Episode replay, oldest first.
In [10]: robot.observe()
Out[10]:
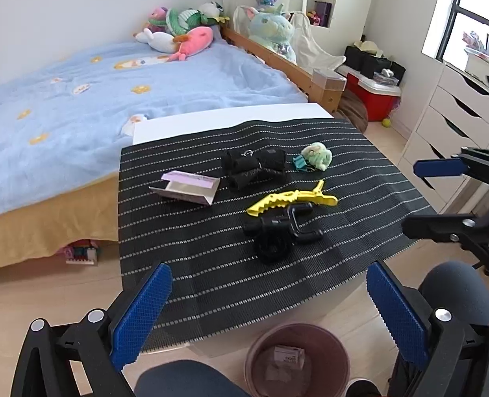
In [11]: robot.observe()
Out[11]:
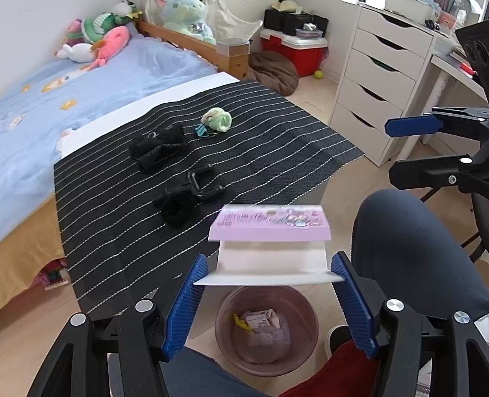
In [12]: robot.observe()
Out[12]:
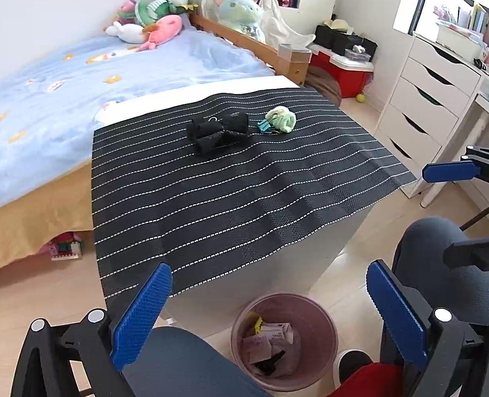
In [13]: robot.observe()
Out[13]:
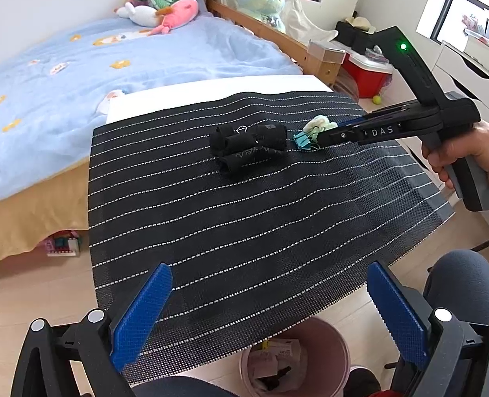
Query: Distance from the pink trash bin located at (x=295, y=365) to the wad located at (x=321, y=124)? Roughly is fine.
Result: Roughly 547 mm.
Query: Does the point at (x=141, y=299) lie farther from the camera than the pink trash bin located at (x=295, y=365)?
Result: No.
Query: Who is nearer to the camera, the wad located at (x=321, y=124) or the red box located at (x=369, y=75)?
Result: The wad.
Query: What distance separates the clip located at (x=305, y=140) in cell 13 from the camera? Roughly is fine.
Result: Roughly 274 mm.
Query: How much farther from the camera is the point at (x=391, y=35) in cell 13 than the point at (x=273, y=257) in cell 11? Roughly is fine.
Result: 23 mm.
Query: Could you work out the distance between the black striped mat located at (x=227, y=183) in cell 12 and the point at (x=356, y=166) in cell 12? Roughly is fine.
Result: Roughly 180 mm.
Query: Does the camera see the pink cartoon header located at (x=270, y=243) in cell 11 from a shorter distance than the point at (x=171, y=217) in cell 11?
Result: Yes.
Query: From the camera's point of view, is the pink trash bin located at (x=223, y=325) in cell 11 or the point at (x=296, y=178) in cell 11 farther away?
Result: The pink trash bin located at (x=223, y=325) in cell 11.
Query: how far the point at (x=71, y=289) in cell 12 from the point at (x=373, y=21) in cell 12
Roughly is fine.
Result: Roughly 2237 mm.
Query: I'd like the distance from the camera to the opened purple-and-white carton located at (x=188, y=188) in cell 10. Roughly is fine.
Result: Roughly 275 mm.
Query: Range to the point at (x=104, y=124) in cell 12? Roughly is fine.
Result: Roughly 349 mm.
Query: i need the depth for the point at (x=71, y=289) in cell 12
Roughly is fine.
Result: Roughly 603 mm.
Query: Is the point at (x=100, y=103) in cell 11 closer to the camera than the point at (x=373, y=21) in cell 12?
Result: Yes.
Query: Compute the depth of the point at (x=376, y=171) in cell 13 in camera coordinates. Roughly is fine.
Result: Roughly 273 mm.
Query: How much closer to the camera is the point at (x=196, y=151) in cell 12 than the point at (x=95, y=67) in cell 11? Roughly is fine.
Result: 532 mm.
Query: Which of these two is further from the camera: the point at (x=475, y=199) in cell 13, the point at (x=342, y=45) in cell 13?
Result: The point at (x=342, y=45) in cell 13.
